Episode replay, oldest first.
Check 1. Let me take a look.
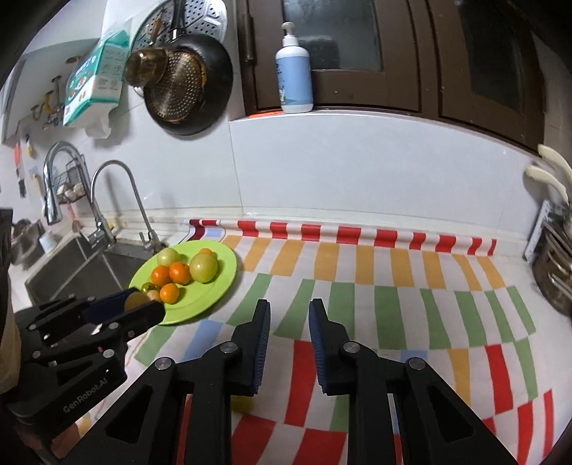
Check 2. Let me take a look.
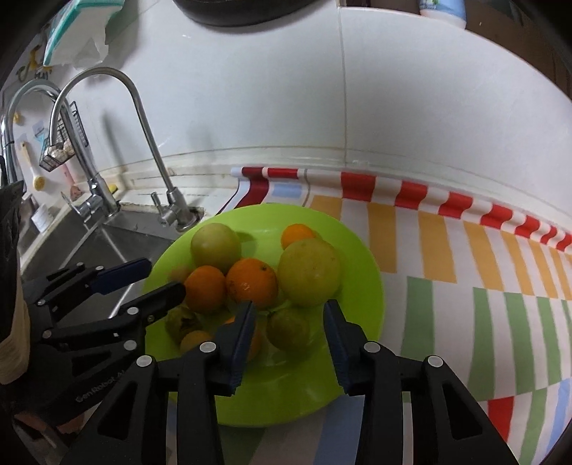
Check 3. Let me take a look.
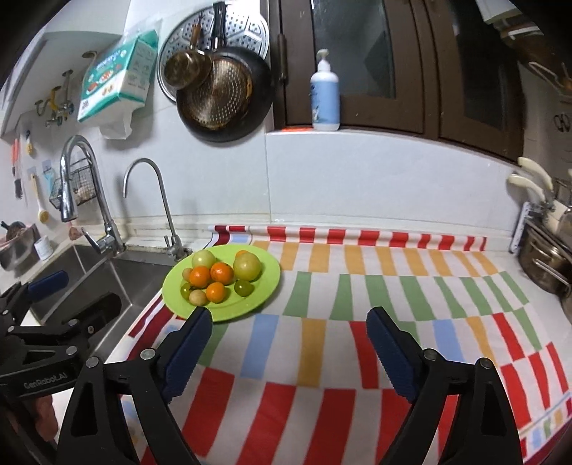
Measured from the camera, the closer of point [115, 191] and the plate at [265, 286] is the plate at [265, 286].
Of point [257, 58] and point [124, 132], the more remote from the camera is point [124, 132].
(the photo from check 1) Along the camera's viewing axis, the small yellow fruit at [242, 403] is 19.4 centimeters out.
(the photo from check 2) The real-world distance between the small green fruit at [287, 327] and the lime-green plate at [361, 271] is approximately 8.1 centimeters.
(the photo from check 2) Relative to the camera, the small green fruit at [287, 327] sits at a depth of 13.4 centimeters.
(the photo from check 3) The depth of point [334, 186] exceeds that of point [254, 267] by 8.6 centimeters.
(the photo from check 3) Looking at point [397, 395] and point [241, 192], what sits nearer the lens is point [397, 395].
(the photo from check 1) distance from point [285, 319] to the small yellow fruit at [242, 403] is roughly 13.2 centimeters
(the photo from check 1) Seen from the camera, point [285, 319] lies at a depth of 29.4 centimeters.
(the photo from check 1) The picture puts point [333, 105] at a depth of 36.5 centimeters.
